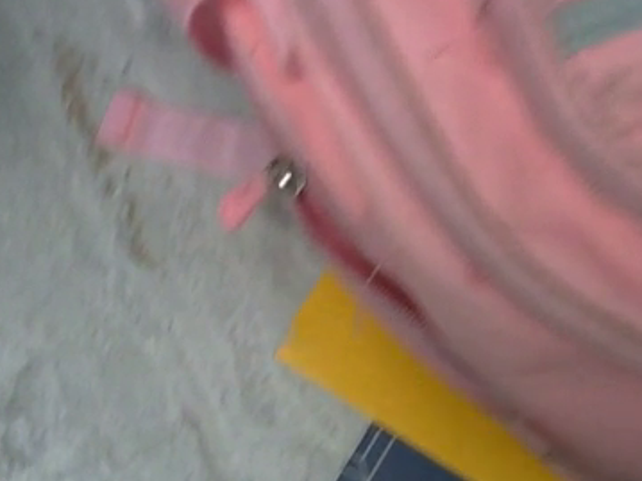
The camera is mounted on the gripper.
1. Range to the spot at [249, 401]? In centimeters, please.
25.9cm
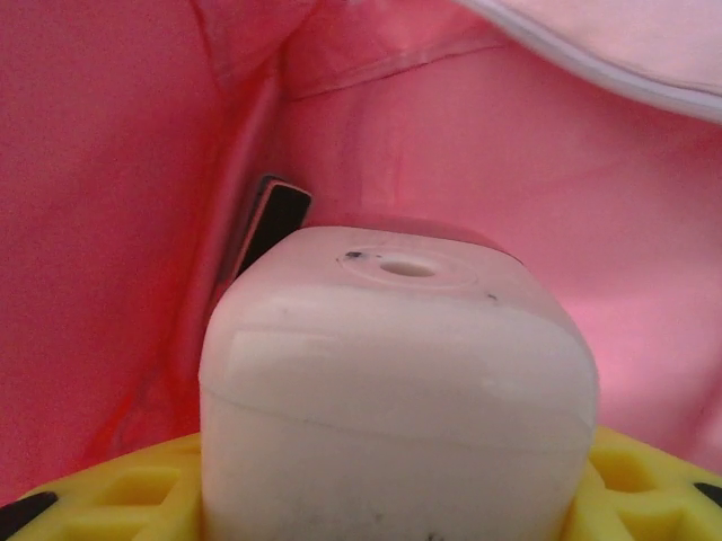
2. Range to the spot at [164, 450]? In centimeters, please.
7.2cm
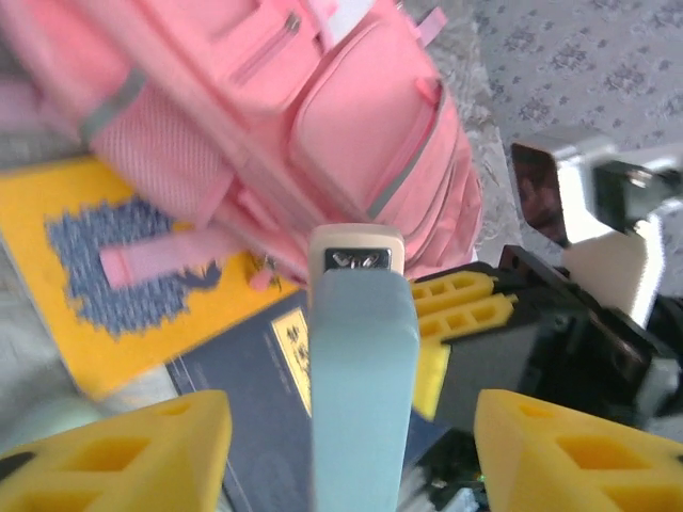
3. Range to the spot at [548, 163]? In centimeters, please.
15.4cm
